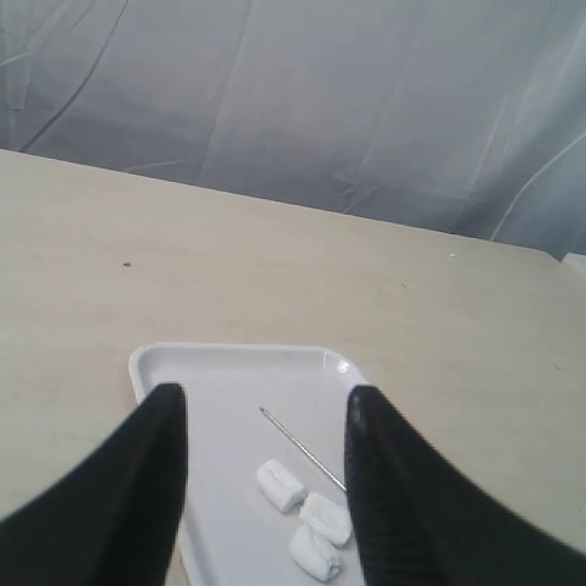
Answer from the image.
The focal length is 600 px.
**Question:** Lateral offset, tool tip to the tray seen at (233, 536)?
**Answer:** 0.017 metres left

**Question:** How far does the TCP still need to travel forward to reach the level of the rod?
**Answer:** around 0.257 metres

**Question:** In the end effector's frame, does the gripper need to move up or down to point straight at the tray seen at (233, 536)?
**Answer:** down

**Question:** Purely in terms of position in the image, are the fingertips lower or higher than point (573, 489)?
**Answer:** higher

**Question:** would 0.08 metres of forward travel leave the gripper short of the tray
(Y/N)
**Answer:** Y

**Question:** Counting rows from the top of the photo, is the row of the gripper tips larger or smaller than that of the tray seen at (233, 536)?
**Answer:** smaller

